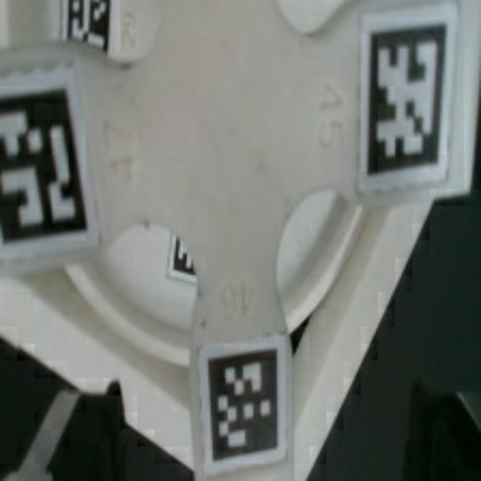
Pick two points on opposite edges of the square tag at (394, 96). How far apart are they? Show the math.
Actual size ~ 2.4 cm
Edges: (360, 96), (451, 98)
Apparent size = sqrt((451 - 360)**2 + (98 - 96)**2) = 91 px
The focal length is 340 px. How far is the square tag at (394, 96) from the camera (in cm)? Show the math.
Distance = focal length * actual size / apparent size = 340 * 2.4 / 91 = 9.0 cm
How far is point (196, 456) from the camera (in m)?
0.100
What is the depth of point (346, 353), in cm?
20.3
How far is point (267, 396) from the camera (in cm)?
9.8
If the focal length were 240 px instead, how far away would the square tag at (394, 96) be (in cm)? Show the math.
Distance = focal length * actual size / apparent size = 240 * 2.4 / 91 = 6.3 cm
